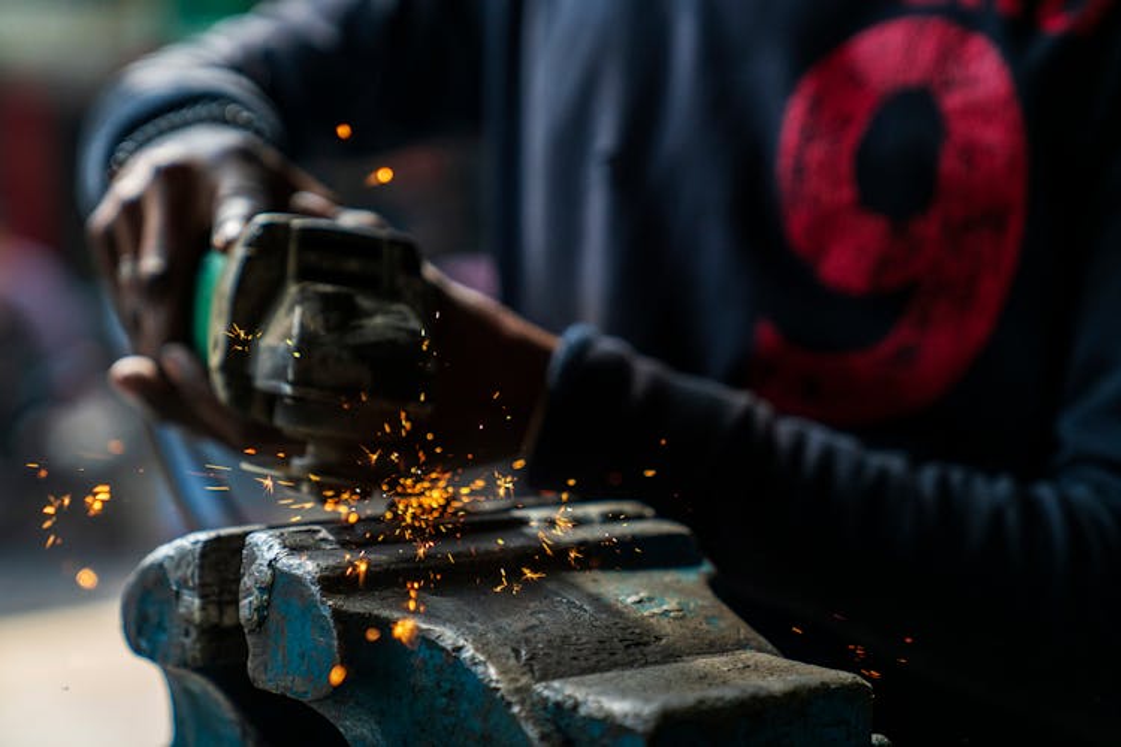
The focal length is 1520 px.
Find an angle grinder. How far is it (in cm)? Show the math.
Pixel: (319, 342)
Opposite edges: (265, 214), (378, 483)
Size in pixels = √((378 - 265)² + (483 - 214)²) = 292 px
Real size ≈ 11.1 cm
Depth = focal length · real size / size in pixels = 1520 · 11.1 / 292 = 57.8 cm
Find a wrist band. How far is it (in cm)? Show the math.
Pixel: (187, 120)
Opposite edges: (109, 157), (250, 109)
Size in pixels = √((250 - 109)² + (157 - 109)²) = 149 px
Real size ≈ 8.2 cm
Depth = focal length · real size / size in pixels = 1520 · 8.2 / 149 = 83.7 cm
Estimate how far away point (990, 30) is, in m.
0.825
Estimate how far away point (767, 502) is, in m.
0.752
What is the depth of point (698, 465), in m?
0.747
